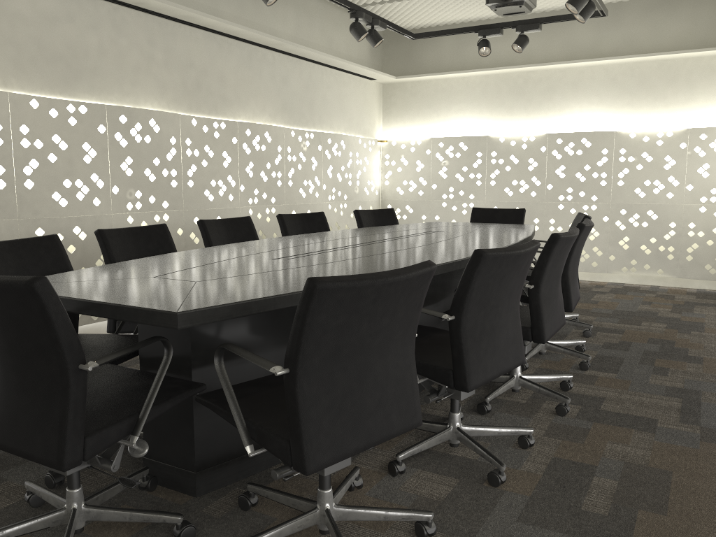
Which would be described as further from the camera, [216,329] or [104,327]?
[104,327]

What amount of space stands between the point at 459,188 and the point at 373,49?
1756 mm

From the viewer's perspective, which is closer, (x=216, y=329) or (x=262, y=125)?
(x=216, y=329)

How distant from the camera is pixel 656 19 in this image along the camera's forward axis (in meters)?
5.47

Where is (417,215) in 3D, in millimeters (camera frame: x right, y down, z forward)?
(635, -575, 6668)

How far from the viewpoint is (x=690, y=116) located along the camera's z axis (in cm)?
544

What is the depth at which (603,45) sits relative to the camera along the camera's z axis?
18.7 ft

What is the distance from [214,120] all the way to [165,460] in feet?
10.2

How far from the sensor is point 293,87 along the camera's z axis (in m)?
5.41

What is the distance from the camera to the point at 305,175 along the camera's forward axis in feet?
18.2

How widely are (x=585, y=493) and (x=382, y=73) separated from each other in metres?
5.10

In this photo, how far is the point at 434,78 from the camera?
6484mm

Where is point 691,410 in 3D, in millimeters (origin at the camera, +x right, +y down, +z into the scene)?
(1397, 597, 2601)

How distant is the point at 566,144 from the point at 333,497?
4.93 m

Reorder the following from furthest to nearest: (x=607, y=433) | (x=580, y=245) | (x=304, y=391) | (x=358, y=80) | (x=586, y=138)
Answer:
(x=358, y=80), (x=586, y=138), (x=580, y=245), (x=607, y=433), (x=304, y=391)

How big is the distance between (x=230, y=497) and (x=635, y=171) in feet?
16.2

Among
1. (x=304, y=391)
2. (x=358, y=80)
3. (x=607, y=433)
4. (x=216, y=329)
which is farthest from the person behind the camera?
(x=358, y=80)

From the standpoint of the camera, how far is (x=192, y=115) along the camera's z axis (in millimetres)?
4394

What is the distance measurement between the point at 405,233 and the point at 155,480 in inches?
82.6

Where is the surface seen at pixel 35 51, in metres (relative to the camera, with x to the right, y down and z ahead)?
(-1.75, -1.17, 3.35)

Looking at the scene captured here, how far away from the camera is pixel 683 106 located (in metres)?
5.45

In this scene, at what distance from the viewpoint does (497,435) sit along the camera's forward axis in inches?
92.5

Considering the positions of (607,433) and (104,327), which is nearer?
(607,433)
